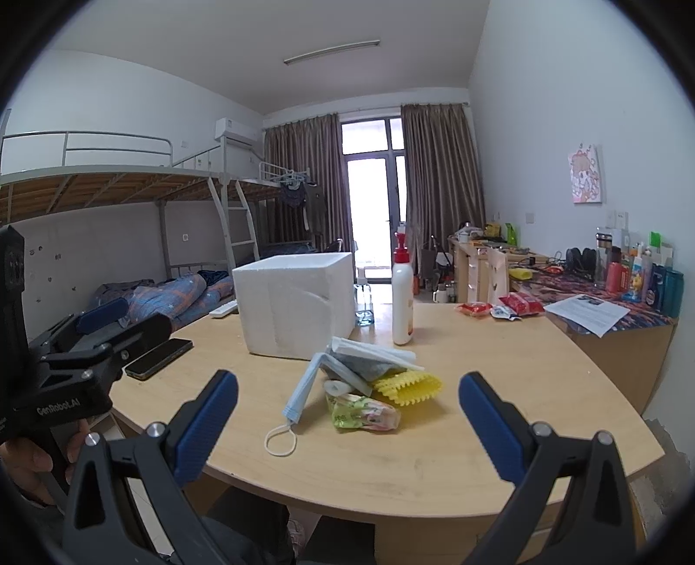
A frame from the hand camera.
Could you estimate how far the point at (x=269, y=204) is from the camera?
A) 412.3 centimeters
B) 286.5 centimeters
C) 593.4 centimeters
A
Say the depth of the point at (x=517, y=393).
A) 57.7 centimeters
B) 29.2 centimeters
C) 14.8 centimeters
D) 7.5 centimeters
B
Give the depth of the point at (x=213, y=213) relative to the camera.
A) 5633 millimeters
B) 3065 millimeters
B
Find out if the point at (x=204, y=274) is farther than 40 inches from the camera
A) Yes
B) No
A
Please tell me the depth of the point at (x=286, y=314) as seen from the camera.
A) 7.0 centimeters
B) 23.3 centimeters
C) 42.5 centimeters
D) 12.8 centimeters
C
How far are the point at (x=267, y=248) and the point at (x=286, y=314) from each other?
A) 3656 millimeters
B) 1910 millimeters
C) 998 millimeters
A
